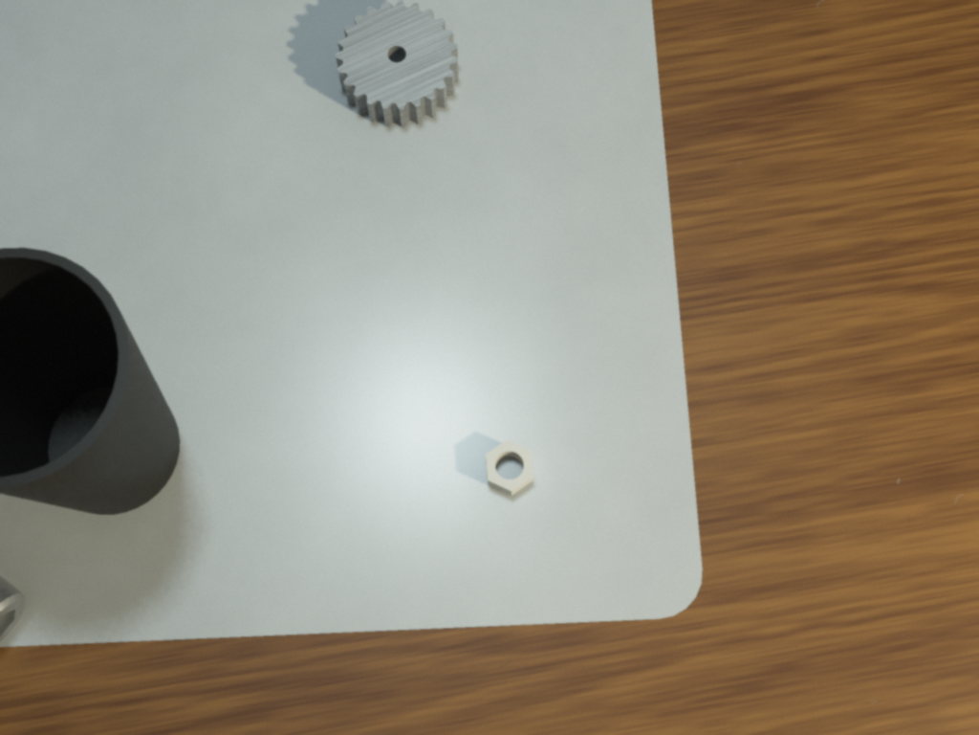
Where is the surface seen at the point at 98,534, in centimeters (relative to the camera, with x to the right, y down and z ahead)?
(-13.7, 5.9, 44.0)

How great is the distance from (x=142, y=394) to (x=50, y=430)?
93 millimetres

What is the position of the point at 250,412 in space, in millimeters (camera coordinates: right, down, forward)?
(-86, 16, 453)

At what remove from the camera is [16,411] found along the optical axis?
420mm

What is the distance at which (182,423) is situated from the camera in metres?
0.45

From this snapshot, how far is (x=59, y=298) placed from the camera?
38.0 centimetres

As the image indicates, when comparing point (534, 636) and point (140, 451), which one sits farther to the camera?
point (534, 636)

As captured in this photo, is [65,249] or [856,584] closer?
[856,584]

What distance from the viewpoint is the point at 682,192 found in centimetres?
47.8

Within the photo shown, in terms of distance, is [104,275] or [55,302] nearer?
[55,302]

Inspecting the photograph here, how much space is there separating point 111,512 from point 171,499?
0.02m

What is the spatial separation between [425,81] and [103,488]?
0.19m

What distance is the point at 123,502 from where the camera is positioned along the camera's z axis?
42.2cm

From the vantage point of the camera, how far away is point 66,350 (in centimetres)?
41.7

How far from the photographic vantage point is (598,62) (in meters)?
0.49

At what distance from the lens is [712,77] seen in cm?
49.2

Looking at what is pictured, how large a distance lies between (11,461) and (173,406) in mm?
63
